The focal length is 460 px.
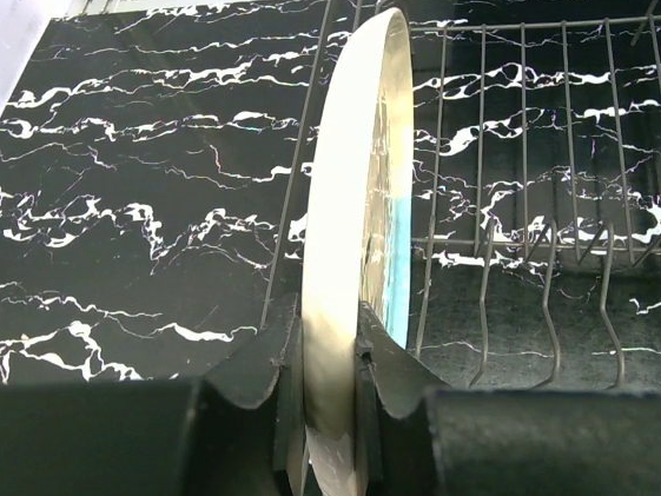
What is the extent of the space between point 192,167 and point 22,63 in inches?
11.08

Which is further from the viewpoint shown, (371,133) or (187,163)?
(187,163)

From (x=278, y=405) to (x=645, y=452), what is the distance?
0.053 meters

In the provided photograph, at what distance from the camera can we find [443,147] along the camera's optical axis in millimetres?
359

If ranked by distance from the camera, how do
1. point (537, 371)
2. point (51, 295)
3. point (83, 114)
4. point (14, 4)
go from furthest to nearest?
point (14, 4)
point (83, 114)
point (51, 295)
point (537, 371)

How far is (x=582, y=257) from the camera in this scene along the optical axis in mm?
301

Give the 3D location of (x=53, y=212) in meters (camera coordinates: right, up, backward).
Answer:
(-0.249, 0.032, -0.415)

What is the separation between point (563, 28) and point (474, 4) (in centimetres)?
8.2

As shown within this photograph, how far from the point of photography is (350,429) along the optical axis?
118mm

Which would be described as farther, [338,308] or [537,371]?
[537,371]

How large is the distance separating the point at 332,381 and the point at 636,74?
372 millimetres

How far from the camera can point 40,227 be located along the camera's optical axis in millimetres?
411

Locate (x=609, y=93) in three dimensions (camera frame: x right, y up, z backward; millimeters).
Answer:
(215, 119, -347)

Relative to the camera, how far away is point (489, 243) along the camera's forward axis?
0.314 meters

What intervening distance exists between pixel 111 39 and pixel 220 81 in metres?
0.161

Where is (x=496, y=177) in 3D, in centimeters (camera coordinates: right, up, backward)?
(12.3, 5.2, -33.9)

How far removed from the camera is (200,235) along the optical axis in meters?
0.372

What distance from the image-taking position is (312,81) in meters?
0.408

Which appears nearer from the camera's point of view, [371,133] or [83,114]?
[371,133]

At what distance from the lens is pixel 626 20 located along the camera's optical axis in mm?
367

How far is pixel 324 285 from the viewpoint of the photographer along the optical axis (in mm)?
115

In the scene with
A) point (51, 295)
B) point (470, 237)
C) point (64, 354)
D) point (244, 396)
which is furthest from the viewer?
point (51, 295)

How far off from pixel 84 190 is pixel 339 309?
0.385 meters
